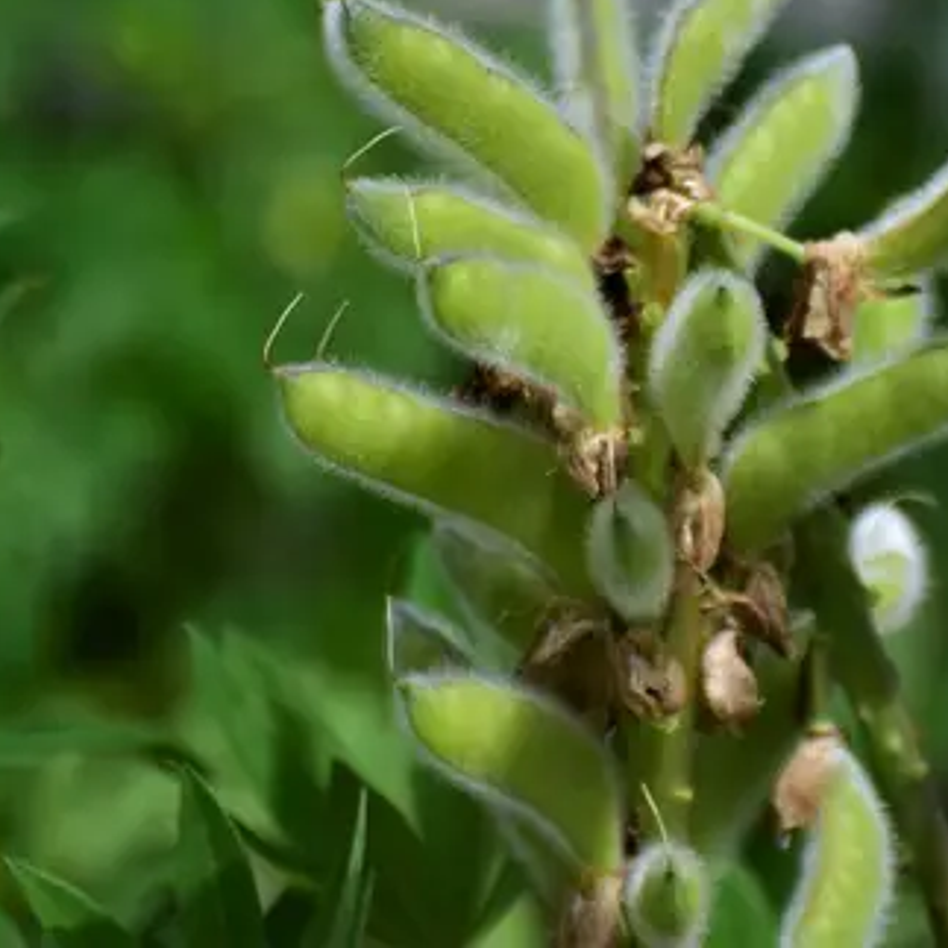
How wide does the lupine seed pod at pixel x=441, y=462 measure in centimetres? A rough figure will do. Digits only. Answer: 1
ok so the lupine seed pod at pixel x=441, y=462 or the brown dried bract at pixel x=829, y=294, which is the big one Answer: lupine seed pod
